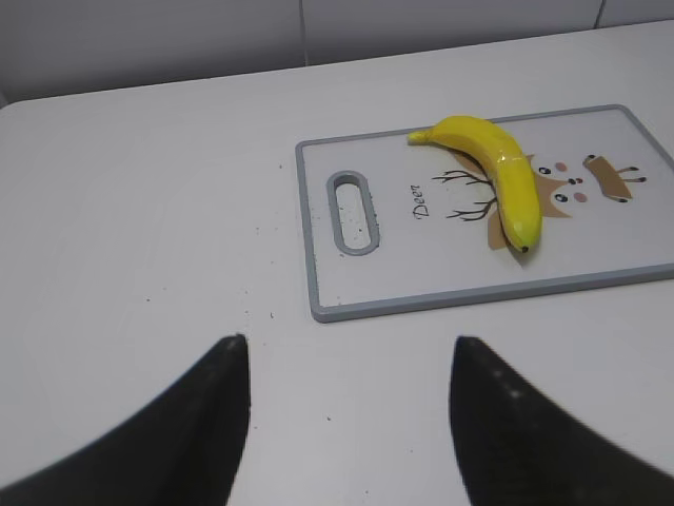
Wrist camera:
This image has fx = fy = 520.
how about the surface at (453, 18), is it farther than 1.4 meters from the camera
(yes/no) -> No
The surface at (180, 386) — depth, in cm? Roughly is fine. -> Roughly 9 centimeters
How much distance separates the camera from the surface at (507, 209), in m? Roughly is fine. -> Roughly 0.43 meters
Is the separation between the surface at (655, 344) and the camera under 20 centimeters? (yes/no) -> No
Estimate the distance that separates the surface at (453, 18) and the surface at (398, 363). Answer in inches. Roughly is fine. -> Roughly 19 inches
